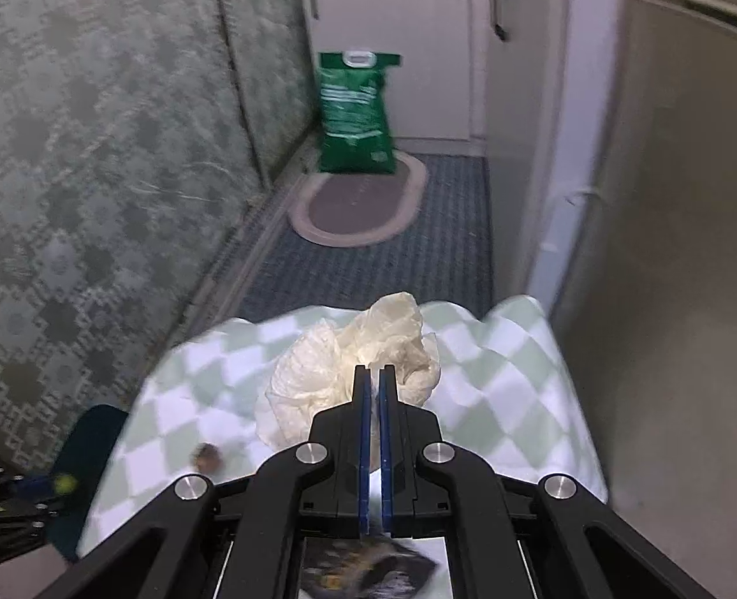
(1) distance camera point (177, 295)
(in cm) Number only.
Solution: 71
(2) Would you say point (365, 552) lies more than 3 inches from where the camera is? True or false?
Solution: True.
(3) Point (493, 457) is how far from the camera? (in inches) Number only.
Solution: 8
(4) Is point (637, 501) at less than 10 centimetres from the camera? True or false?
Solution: False.
